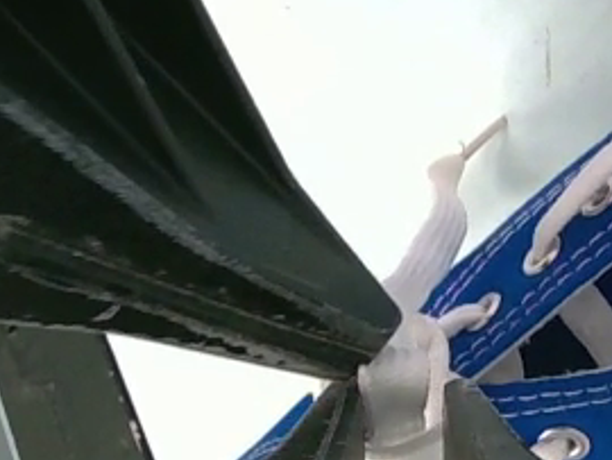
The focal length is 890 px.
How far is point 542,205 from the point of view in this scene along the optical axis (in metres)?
0.18

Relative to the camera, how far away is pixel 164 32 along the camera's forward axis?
0.458 feet

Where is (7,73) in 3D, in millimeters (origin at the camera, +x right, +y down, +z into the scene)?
(-36, -19, 113)

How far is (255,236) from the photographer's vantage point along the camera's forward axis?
12.4cm

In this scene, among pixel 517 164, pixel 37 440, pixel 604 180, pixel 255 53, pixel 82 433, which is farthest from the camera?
pixel 37 440

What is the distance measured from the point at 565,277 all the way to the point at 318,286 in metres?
0.06

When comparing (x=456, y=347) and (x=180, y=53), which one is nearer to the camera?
(x=180, y=53)

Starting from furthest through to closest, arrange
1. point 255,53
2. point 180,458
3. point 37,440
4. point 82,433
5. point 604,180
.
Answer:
point 37,440
point 82,433
point 180,458
point 255,53
point 604,180

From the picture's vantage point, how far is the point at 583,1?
222 millimetres

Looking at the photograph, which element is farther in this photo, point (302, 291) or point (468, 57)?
point (468, 57)

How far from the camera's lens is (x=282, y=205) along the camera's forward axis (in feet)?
0.45

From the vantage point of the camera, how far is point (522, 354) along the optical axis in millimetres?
170

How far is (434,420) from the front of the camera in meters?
0.15

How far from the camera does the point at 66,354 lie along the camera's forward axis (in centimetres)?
45.5

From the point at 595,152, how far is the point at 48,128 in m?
0.12

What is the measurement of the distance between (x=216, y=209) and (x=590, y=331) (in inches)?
3.37

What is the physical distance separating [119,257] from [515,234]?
95mm

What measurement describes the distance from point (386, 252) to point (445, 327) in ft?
0.33

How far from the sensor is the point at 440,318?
0.18 m

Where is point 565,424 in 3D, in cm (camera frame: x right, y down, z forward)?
(4.8, 3.6, 15.8)

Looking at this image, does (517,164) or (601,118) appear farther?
(517,164)

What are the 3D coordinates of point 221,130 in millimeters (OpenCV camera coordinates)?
(-13, -15, 140)

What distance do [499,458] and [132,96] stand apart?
66 mm
